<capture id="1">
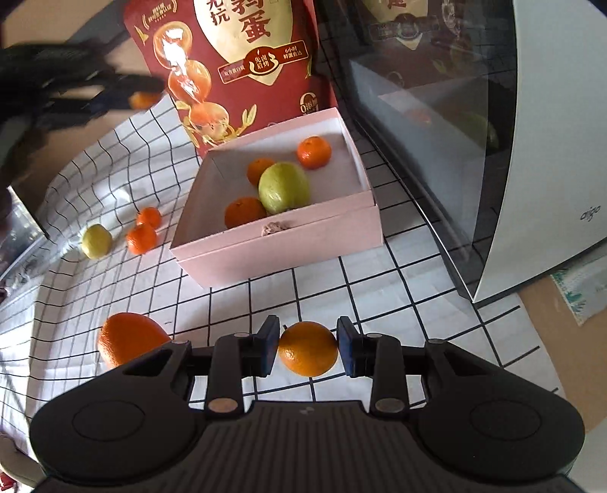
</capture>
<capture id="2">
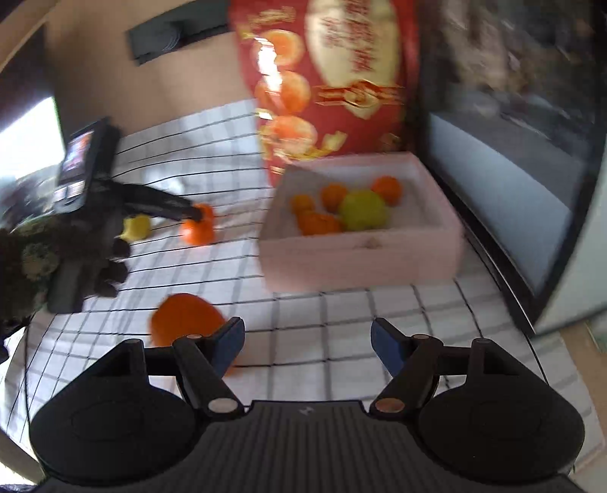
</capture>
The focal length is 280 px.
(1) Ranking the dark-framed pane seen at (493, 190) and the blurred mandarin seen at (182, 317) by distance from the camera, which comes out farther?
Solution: The dark-framed pane.
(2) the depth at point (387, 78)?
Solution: Approx. 319 mm.
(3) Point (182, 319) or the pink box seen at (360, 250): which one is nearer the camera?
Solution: Point (182, 319).
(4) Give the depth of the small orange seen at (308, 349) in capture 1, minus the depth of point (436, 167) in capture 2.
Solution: -270 mm.
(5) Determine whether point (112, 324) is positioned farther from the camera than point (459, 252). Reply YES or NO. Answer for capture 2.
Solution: YES.
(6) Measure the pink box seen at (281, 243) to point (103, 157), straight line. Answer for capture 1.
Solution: Approx. 498 mm.
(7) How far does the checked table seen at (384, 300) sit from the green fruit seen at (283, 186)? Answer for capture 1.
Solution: Approx. 154 mm.
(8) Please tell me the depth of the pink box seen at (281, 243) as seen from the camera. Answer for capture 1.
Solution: Approx. 252 mm.
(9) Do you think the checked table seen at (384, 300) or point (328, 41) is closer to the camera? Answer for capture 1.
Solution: The checked table seen at (384, 300).
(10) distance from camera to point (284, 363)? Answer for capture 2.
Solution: Approx. 233 mm.
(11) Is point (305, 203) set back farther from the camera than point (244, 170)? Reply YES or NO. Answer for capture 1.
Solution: NO.
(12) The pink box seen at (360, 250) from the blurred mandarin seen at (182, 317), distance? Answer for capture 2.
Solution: Approx. 161 mm.
